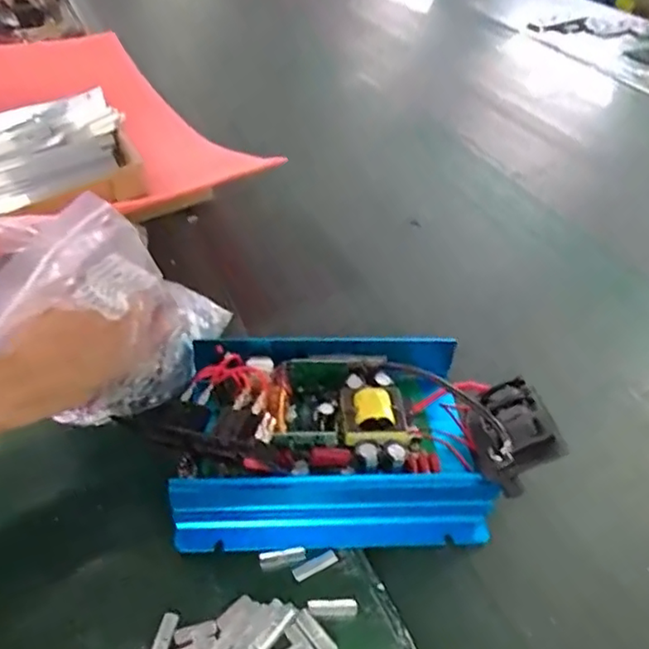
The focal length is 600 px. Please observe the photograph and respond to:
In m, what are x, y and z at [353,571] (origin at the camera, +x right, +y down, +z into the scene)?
(0.019, 0.164, 0.401)

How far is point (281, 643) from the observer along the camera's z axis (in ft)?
1.203

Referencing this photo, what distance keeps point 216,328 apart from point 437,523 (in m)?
0.259

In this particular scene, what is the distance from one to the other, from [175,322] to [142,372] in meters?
0.051

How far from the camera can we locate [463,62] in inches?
68.10

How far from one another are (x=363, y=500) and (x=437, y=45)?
63.47 inches

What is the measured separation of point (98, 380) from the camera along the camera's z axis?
0.421 m

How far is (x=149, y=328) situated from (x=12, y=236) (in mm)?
116

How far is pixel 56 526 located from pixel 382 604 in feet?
0.918

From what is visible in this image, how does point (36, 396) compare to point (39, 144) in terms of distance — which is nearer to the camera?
point (36, 396)

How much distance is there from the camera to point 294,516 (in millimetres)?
409

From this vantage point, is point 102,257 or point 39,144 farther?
point 39,144

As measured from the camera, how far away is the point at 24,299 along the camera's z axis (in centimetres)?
39.6

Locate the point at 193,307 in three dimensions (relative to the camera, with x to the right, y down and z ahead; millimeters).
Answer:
(-113, -15, 519)

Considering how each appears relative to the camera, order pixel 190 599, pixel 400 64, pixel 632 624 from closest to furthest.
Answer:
pixel 190 599 < pixel 632 624 < pixel 400 64

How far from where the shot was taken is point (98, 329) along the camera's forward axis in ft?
1.380

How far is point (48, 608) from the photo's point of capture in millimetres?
394

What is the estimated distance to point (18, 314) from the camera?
1.330 feet

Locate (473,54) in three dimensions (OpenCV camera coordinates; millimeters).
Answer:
(418, -757, 1693)

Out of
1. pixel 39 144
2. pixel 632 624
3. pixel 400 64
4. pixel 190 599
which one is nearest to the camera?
pixel 190 599

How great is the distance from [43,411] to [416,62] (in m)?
1.655

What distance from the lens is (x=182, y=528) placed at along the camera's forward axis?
407 mm
